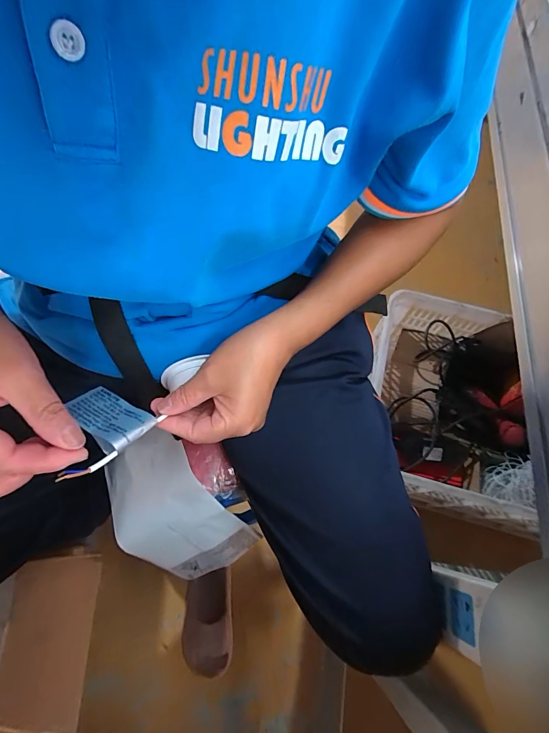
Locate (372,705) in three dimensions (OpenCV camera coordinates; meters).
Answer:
(0.164, 0.567, 0.593)

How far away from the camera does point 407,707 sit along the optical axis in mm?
340

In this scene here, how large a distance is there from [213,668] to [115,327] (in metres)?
0.792

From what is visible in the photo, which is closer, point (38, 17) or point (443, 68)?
point (38, 17)

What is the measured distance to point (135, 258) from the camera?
20.9cm

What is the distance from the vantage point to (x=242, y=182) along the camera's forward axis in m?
0.174

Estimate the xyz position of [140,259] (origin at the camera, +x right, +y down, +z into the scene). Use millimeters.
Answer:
(-79, -63, 209)

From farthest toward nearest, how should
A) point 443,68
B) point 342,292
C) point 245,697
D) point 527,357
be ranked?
1. point 245,697
2. point 527,357
3. point 342,292
4. point 443,68

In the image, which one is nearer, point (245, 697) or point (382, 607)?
point (382, 607)

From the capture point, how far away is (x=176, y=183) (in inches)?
7.14

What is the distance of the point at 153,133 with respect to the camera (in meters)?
0.172

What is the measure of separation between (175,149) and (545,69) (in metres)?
0.475

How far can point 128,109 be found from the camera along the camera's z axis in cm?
16.8

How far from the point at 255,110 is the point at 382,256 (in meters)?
0.168

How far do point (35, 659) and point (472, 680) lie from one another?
64.1 centimetres

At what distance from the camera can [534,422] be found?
1.119 feet

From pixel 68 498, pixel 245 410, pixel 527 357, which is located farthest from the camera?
pixel 68 498

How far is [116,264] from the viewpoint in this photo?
21.3 centimetres

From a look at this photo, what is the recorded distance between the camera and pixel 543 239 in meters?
0.364

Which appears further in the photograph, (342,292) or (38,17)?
(342,292)

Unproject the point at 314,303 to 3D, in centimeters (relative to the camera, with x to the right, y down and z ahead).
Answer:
(3.1, -4.9, 27.6)

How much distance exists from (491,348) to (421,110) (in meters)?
0.863
